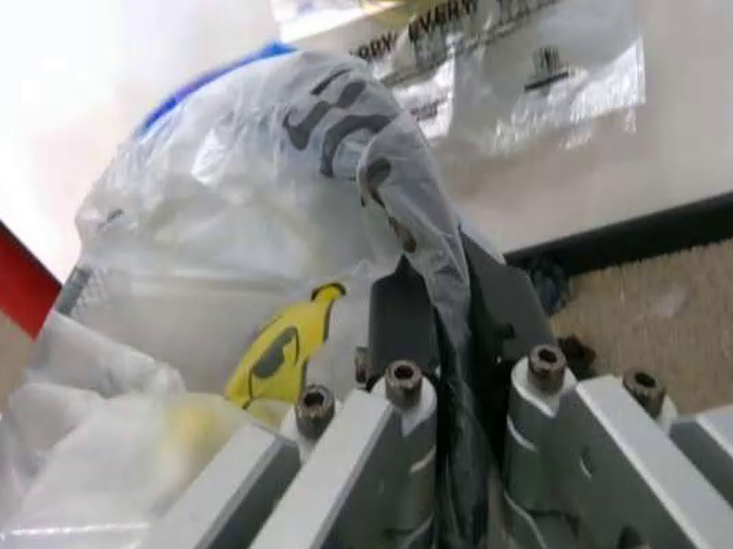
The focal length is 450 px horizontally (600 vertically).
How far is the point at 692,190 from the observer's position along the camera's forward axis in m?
0.478

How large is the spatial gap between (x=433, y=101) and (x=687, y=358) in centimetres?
33.6

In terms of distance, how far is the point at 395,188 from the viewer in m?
0.111

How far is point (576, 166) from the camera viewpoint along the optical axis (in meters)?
0.491

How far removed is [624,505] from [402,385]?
39mm

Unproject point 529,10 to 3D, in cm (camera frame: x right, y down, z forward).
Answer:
(13.8, -16.7, 36.3)

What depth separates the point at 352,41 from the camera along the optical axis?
0.422 m

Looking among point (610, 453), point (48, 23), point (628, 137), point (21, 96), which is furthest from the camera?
point (21, 96)

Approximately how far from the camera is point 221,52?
0.510 meters

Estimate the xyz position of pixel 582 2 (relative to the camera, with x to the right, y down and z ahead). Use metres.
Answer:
(0.178, -0.168, 0.351)

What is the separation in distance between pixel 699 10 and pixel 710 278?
0.741 feet

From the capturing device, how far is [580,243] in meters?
0.543

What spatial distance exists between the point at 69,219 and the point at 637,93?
0.792m

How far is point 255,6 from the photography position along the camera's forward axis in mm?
471

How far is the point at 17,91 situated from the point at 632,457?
29.99 inches

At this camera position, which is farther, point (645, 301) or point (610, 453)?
point (645, 301)

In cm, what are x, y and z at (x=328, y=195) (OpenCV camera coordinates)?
(-1.2, -1.9, 14.3)

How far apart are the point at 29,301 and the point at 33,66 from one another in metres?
0.404

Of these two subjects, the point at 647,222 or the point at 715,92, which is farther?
the point at 647,222

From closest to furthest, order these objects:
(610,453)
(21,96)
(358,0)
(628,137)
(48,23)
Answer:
(610,453), (358,0), (628,137), (48,23), (21,96)

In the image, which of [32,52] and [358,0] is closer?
[358,0]

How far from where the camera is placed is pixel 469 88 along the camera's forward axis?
40.6 cm

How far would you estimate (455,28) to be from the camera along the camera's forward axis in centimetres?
38.4
